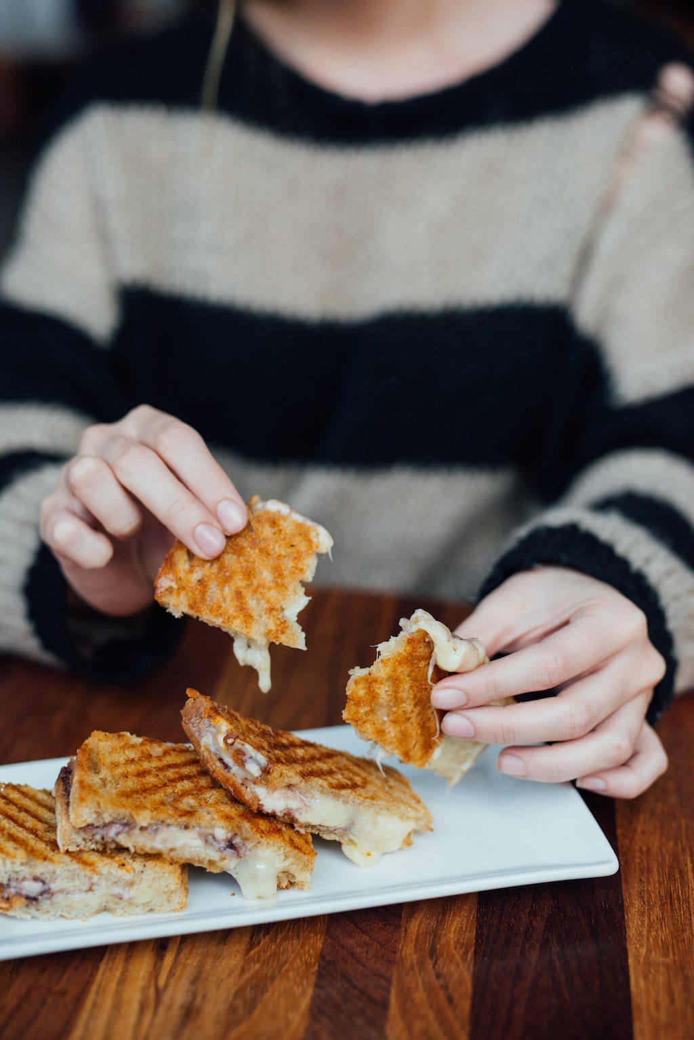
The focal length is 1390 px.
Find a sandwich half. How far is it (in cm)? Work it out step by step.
Position in the image: (175, 814)
Edges: (62, 771), (312, 868)
Apparent span = √((312 - 62)² + (868 - 771)²) = 268 px
True span ≈ 9.8 cm
Distance from the camera = focal length · true span / apparent span = 1390 · 9.8 / 268 = 50.8 cm
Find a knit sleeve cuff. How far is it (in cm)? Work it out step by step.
Position in the image: (600, 569)
Edges: (530, 531), (676, 656)
Apparent span = √((676 - 530)² + (656 - 531)²) = 192 px
True span ≈ 8.3 cm
Distance from the camera = focal length · true span / apparent span = 1390 · 8.3 / 192 = 60.1 cm
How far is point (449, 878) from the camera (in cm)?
51.0
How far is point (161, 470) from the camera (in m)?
0.56
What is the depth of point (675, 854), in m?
0.55
